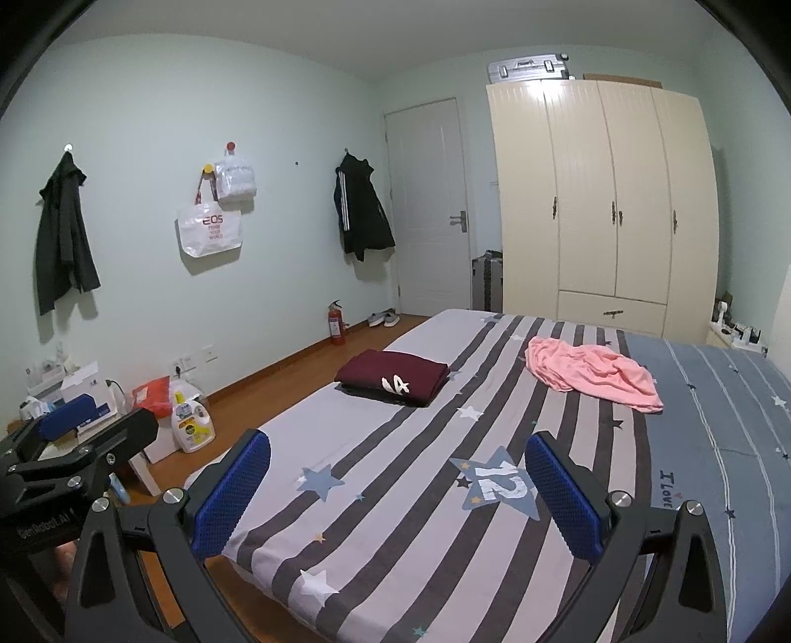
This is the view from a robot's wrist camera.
If the bed cover @ (366, 530) were picked up and set down at the pink garment @ (594, 371), which way would it have moved across the image: left or right?
=> right
With respect to the maroon garment @ (402, 376), is the pink garment @ (594, 371) on the right or the left as seen in the photo?
=> right
Would carrying the maroon garment @ (402, 376) to the black garment @ (364, 224) move it farther from the camera or closer to the camera?
=> farther
